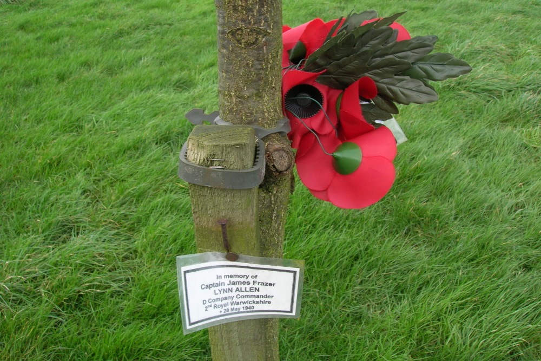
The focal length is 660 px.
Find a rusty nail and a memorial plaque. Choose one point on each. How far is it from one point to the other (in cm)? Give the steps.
Rusty nail: at (225, 241), depth ~ 59.2 cm
Memorial plaque: at (236, 289), depth ~ 62.1 cm
Gap across the image ~ 4.8 cm
Depth gap = 62.1 - 59.2 = 2.9 cm
Distance = sqrt(gap across the image**2 + depth gap**2) = sqrt(4.8**2 + 2.9**2) = 5.6 cm
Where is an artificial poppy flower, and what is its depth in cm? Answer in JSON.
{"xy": [356, 170], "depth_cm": 63.0}
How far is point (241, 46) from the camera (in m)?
0.566
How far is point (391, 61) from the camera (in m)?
0.610
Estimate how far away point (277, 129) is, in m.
0.600
